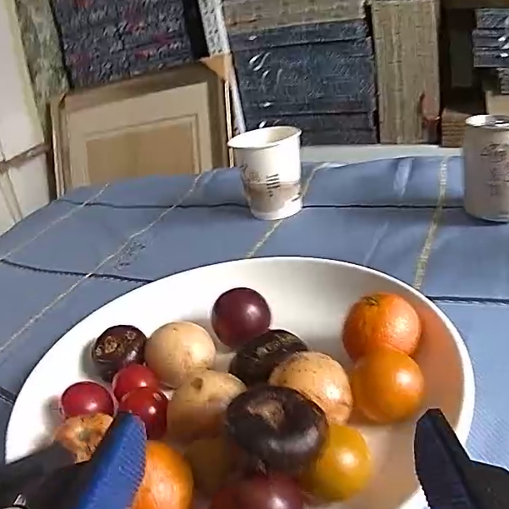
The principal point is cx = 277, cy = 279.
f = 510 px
how far is the paper cup from the camera along each axis (x right, y down, z forward)? give three numbers in centimetres.

-1.0, -11.6, 50.0

